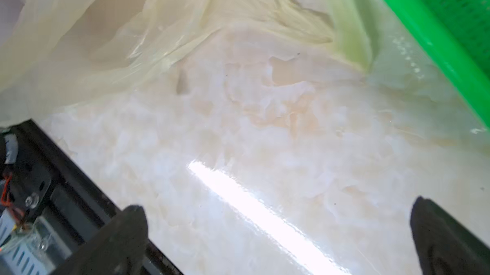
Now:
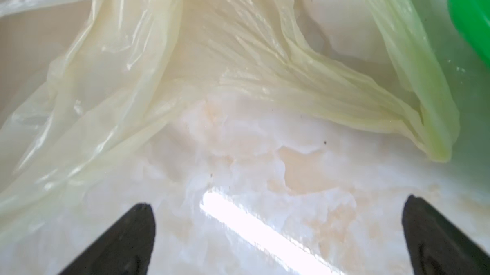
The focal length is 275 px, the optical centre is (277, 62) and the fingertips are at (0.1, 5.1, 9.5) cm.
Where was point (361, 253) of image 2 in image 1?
[316, 120]
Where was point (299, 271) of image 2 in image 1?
[276, 133]
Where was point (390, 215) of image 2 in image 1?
[336, 96]
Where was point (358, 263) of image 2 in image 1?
[313, 126]
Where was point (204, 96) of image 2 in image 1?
[227, 26]
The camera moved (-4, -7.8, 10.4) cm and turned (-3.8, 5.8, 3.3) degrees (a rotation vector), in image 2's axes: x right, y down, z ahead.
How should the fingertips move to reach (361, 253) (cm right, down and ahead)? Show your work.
In image 1: (316, 120)
Lens distortion: small
Without the rotation = (316, 120) rotated by (3.8, -5.8, -3.3) degrees = (290, 99)
Disparity in y = 99 - 253 = -154 px
Pixels from centre = 99 - 62 = 37 px
Depth = (focal length × move down - pixels from centre × move ahead) / disparity = (275 × (-7.8) - 37 × 10.4) / (-154) = (-2145 - 384.8) / (-154) = -2529.8 / (-154) = 16.4 cm
Right of the camera ≈ 5.0 cm
Down from the camera ≈ 10.7 cm
From the fingertips = (right, down, depth) - fingertips = (5.0, 10.7, 16.4) - (0.1, 5.1, 9.5) = (4.9, 5.6, 6.9) cm
Between the fingers? no
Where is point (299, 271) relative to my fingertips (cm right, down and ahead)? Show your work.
In image 1: (276, 133)
Lens distortion: small
Without the rotation = (276, 133) rotated by (3.8, -5.8, -3.3) degrees = (252, 115)
Disparity in y = 115 - 271 = -156 px
Pixels from centre = 115 - 62 = 53 px
Depth = (focal length × move down - pixels from centre × move ahead) / disparity = (275 × (-7.8) - 53 × 10.4) / (-156) = (-2145 - 551.2) / (-156) = -2696.2 / (-156) = 17.3 cm
Right of the camera ≈ 1.4 cm
Down from the camera ≈ 12.4 cm
From the fingertips = (right, down, depth) - fingertips = (1.4, 12.4, 17.3) - (0.1, 5.1, 9.5) = (1.3, 7.3, 7.8) cm
Between the fingers? no
